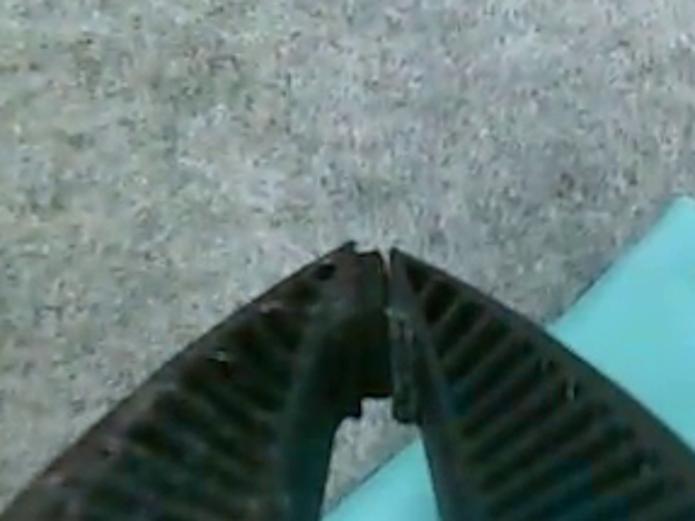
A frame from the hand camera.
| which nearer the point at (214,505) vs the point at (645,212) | the point at (214,505) |
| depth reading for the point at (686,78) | 18.2 centimeters |
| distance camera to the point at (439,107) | 17.9 centimeters |
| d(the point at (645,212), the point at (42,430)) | 10.0 centimeters |
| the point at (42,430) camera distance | 17.2 centimeters |
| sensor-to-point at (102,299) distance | 17.4 centimeters |
